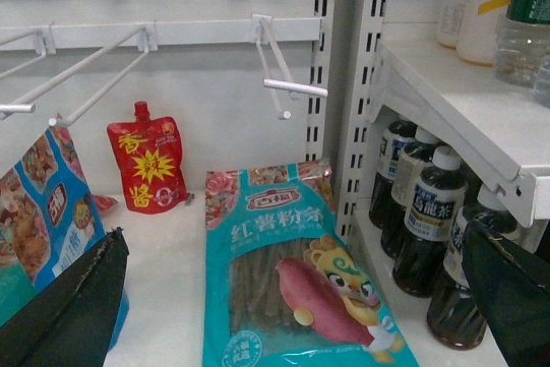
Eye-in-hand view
Which direction, left or right, aligns the end effector with the teal snack bag at (297, 309)? Right
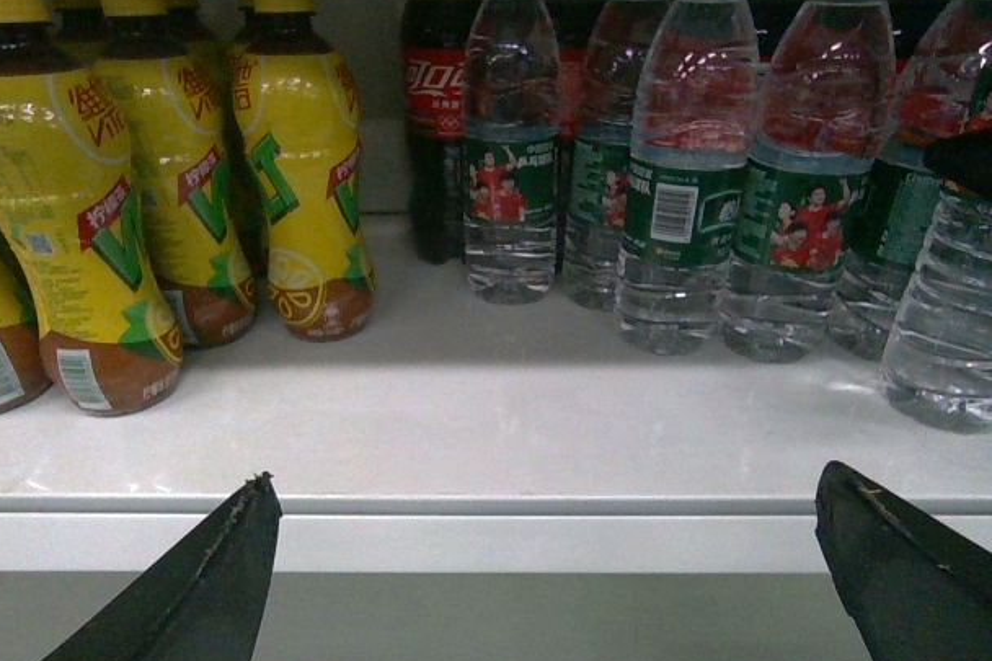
Which direction, left or right, aligns the end effector with the yellow drink bottles? Left
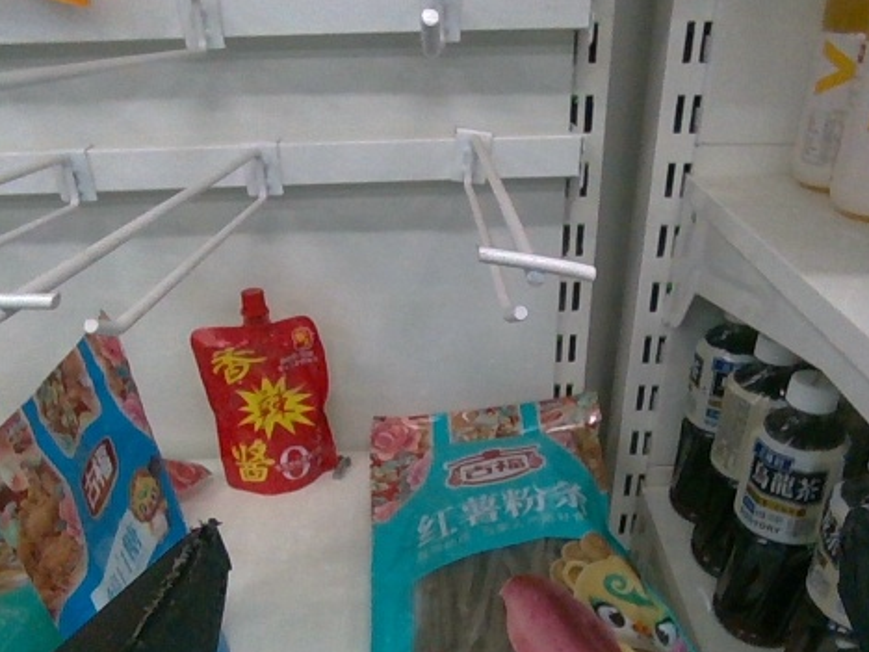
Which direction, left or right, aligns the end effector with the sweet-potato noodle packet at (537, 613)? Right
